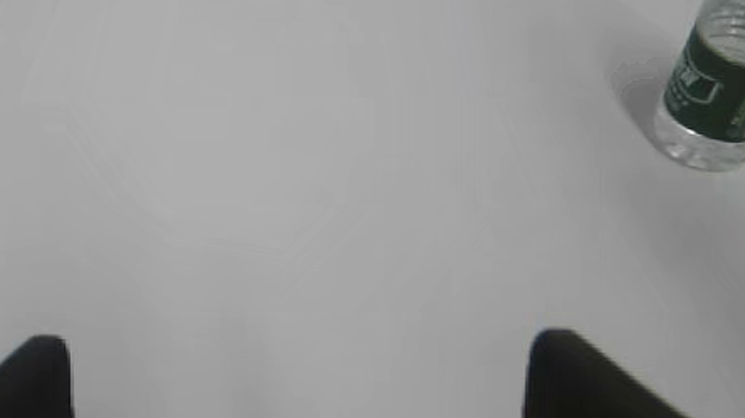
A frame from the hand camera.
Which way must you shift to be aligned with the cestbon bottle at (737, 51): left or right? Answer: right
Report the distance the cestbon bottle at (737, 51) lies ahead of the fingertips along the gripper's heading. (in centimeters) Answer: 31.4
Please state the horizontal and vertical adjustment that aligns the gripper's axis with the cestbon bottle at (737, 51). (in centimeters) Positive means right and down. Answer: (22.7, 2.9)
